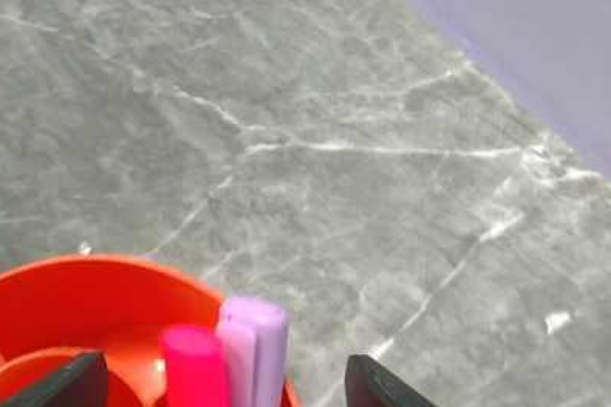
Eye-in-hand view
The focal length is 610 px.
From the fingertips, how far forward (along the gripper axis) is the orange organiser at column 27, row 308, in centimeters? 5.9cm ahead.
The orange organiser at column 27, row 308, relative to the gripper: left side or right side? My answer: left.
